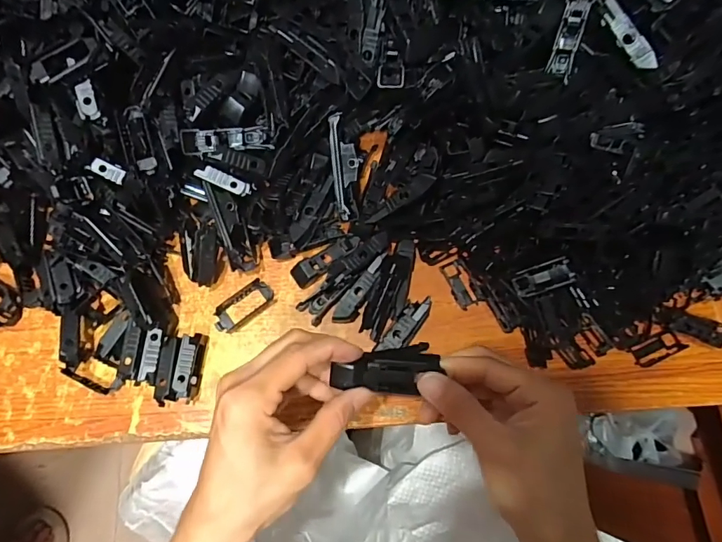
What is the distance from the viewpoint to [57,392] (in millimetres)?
333

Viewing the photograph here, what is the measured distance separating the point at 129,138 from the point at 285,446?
0.257 meters

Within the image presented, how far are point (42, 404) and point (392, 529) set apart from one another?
297mm

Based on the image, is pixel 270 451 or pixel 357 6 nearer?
pixel 270 451

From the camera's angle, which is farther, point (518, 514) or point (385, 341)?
point (385, 341)

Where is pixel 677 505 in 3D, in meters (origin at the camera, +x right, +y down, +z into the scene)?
(0.329, 0.244, 0.503)

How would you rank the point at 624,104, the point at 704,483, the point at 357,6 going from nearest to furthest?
the point at 357,6, the point at 624,104, the point at 704,483

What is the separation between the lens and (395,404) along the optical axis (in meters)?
0.344

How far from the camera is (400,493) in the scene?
1.343 ft

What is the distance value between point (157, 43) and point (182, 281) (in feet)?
0.606

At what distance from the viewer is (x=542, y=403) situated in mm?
248

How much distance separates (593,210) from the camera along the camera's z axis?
32.3cm

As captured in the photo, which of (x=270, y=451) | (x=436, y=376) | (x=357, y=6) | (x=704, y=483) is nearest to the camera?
(x=270, y=451)

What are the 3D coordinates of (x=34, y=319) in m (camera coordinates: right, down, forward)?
(-0.269, 0.040, 0.349)

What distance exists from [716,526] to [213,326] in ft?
1.546

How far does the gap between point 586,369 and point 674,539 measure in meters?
0.300

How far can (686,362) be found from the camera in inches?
14.05

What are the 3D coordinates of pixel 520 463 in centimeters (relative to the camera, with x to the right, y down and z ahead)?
(8.0, 9.8, 23.7)

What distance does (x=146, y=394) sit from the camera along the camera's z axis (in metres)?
0.337

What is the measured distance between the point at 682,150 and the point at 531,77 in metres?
0.122

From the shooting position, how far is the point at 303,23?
33.3 centimetres

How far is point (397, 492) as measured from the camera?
41.1 cm

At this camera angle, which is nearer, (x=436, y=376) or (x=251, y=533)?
(x=251, y=533)
